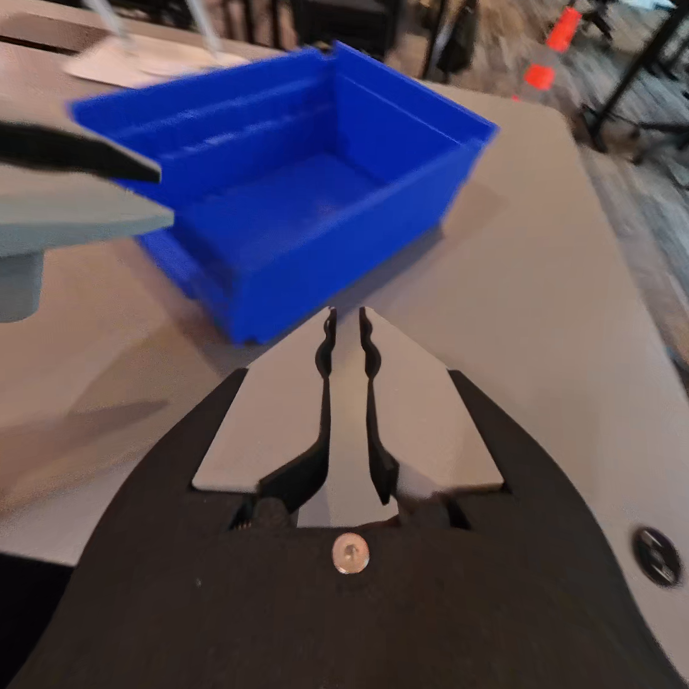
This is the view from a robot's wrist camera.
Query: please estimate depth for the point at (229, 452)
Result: 71 mm
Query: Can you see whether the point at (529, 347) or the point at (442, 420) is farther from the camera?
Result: the point at (529, 347)
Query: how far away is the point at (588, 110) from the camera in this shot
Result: 2338 mm
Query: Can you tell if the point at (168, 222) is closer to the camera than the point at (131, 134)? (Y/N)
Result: Y
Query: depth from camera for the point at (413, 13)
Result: 3102 mm
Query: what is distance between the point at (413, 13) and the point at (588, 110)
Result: 2106 mm
